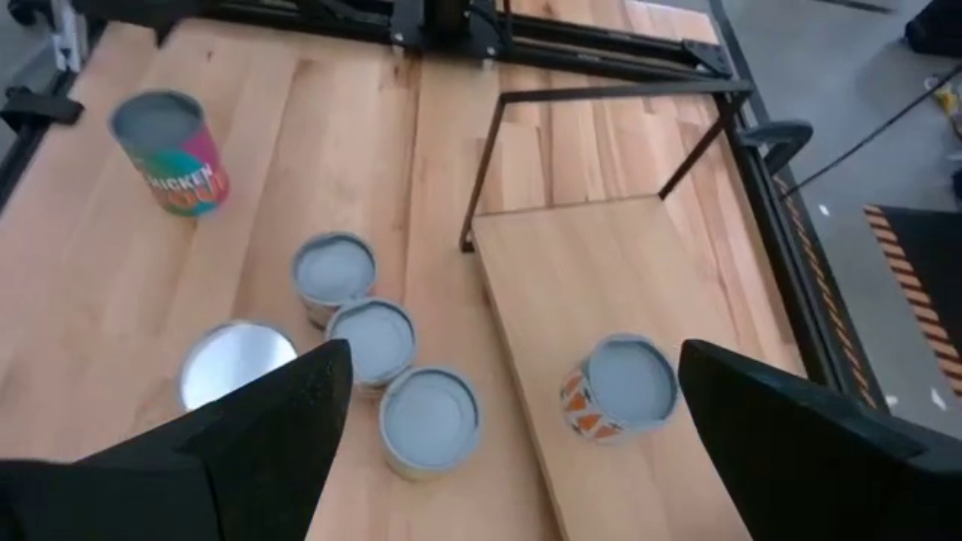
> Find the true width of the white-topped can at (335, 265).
About 64 mm
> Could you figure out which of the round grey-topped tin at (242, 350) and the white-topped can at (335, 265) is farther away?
The white-topped can
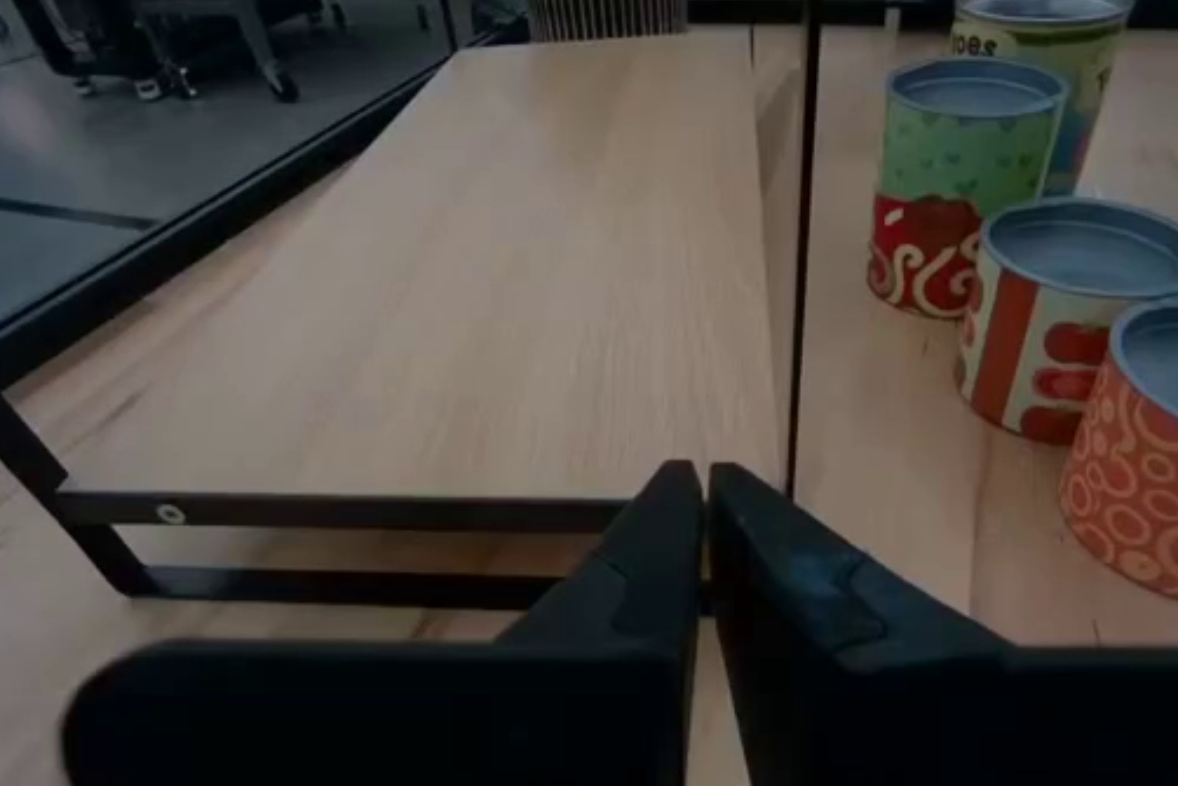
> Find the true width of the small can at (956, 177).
About 54 mm
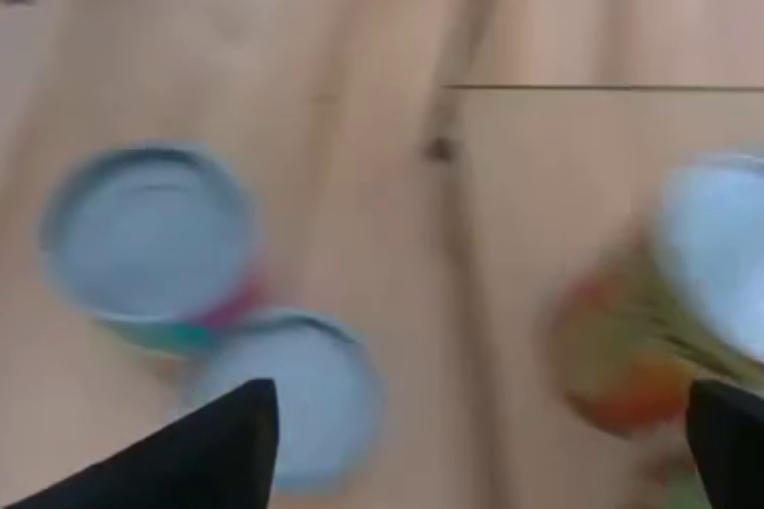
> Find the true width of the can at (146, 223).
About 68 mm
